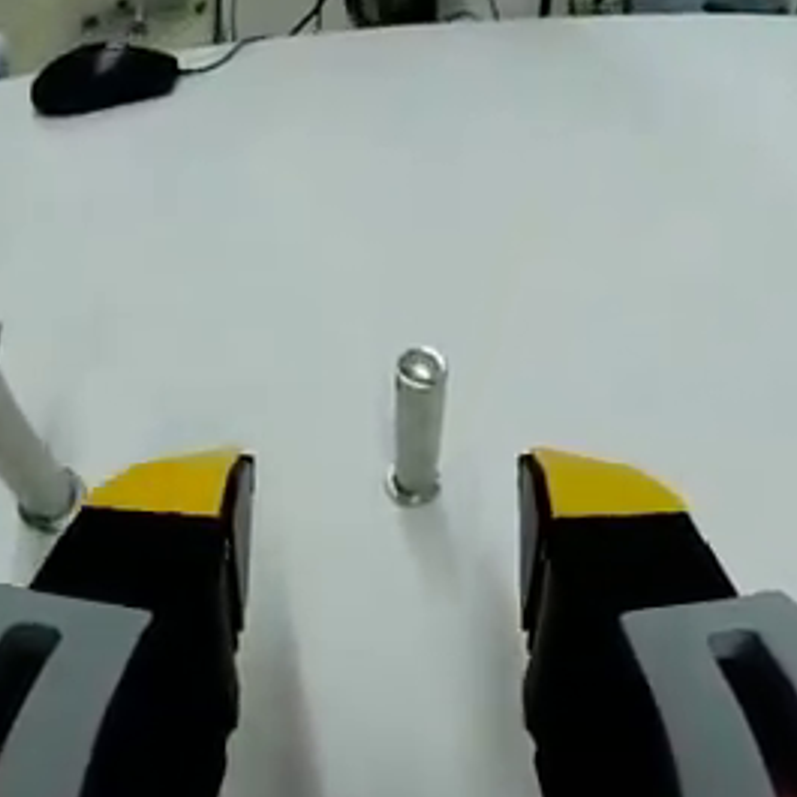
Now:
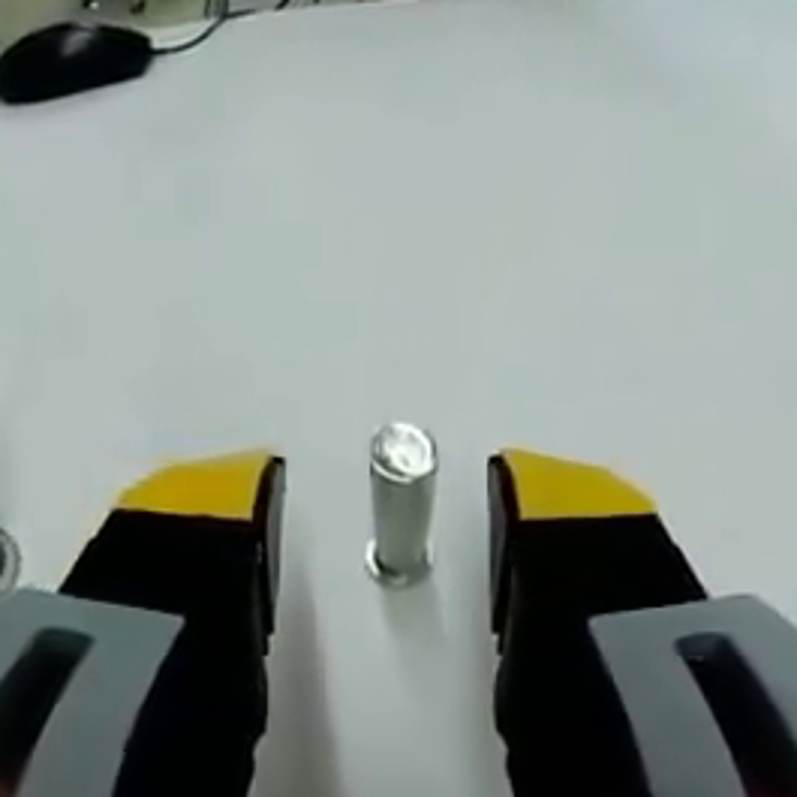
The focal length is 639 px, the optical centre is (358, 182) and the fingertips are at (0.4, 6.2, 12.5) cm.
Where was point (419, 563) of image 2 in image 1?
[431, 485]
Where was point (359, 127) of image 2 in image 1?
[371, 143]
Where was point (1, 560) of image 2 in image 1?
[70, 497]
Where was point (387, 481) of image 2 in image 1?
[410, 391]
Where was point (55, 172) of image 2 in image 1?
[96, 180]
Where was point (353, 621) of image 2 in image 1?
[361, 558]
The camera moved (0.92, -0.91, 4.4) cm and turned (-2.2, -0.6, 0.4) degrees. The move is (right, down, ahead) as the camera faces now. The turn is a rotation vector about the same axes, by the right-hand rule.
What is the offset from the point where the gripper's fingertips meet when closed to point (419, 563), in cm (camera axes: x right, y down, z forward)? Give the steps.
Match in image 1: (431, 485)
Lens distortion: too large to triangulate
Estimated depth ≈ 14.0 cm
Right of the camera ≈ 1.5 cm
Down from the camera ≈ 9.6 cm
Offset = (right, down, depth) - fingertips = (1.5, 9.6, 14.0) - (0.4, 6.2, 12.5) = (1.1, 3.4, 1.5) cm
Between the fingers? no
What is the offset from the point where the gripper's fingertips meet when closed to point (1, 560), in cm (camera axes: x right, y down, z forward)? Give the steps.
Match in image 1: (70, 497)
Lens distortion: too large to triangulate
Estimated depth ≈ 13.7 cm
Right of the camera ≈ -10.2 cm
Down from the camera ≈ 10.8 cm
Offset = (right, down, depth) - fingertips = (-10.2, 10.8, 13.7) - (0.4, 6.2, 12.5) = (-10.6, 4.6, 1.2) cm
Between the fingers? no
